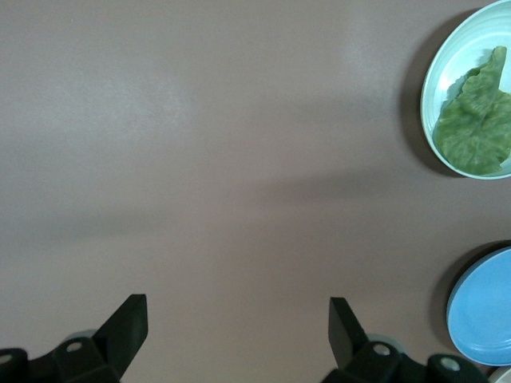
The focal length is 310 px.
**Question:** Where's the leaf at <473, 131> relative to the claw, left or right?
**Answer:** Going by the photo, right.

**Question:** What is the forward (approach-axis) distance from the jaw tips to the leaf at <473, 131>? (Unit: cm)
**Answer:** Approx. 22.1 cm.

